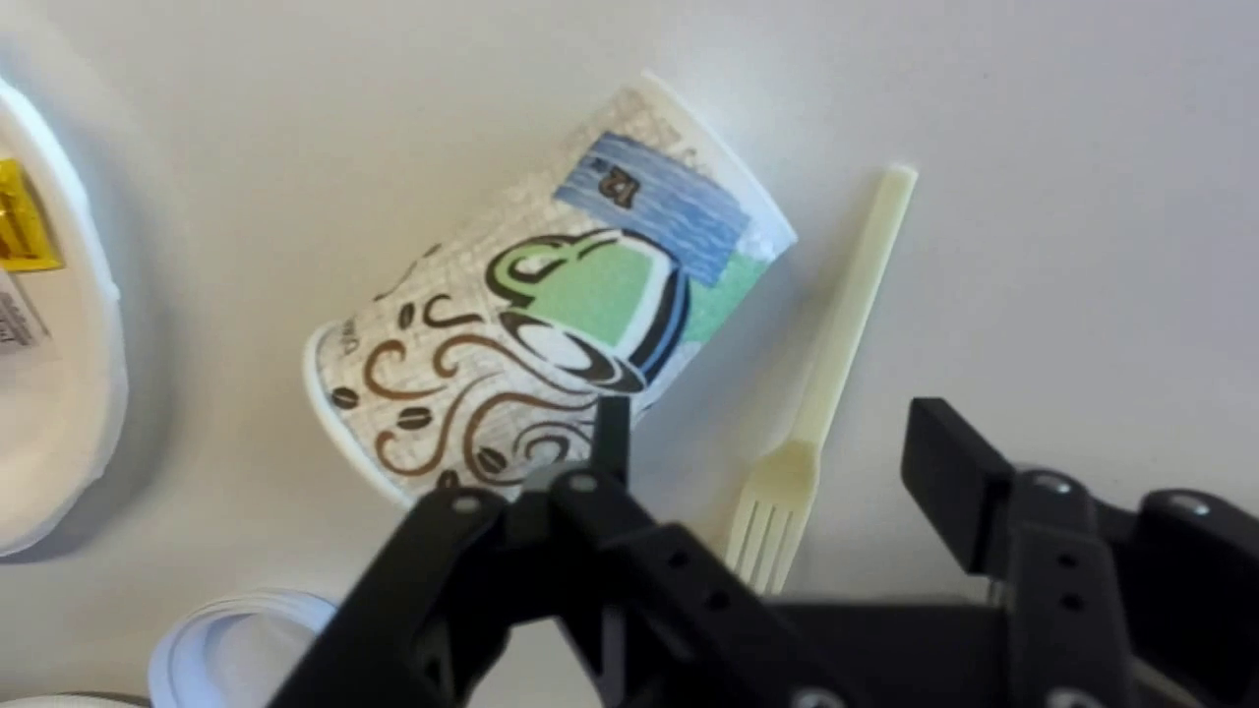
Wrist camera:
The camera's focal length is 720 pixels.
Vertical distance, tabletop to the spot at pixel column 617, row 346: 64 mm
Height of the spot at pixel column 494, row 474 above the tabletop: 75 mm
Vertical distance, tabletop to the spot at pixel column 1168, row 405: 0 mm
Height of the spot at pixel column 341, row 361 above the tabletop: 72 mm
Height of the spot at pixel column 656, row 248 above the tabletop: 61 mm
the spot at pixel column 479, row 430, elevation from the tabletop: 76 mm
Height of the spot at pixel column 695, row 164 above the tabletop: 56 mm
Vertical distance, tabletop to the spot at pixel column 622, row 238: 62 mm
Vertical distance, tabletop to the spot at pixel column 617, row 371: 63 mm
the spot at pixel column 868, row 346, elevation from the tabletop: 0 mm
